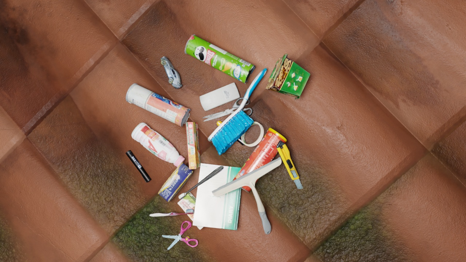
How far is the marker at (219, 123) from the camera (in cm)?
114.6
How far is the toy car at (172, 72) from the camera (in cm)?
115.2
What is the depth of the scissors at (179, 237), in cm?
116.9
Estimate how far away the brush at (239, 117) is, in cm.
110.9
